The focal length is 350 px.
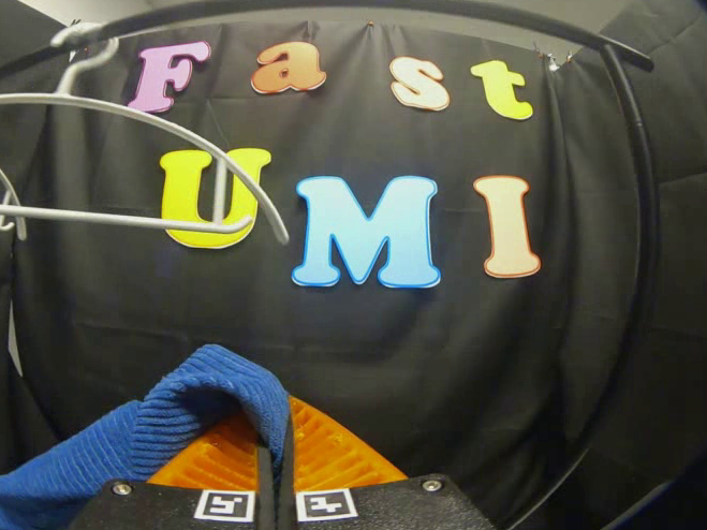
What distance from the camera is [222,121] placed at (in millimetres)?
819

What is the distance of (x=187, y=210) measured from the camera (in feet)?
2.64

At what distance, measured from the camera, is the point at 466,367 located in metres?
0.81

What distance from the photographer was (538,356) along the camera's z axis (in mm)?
823

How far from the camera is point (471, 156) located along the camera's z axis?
0.85 meters

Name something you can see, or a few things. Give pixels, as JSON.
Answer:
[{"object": "white hangers", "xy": [38, 159]}, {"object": "upright post", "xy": [645, 203]}, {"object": "blue garment", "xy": [91, 465]}]

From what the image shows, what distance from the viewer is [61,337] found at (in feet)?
2.27

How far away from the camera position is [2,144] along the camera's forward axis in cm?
51.9

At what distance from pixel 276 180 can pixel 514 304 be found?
2.318 ft

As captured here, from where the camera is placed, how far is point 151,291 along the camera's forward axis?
74.7 cm

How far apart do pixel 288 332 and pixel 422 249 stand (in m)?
0.39

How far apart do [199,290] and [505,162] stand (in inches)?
35.24

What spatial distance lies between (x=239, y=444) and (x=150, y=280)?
0.80 meters

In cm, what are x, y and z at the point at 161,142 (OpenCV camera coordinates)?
(-52.4, -39.2, 79.4)

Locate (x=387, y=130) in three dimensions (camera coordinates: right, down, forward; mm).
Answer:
(105, -396, 846)
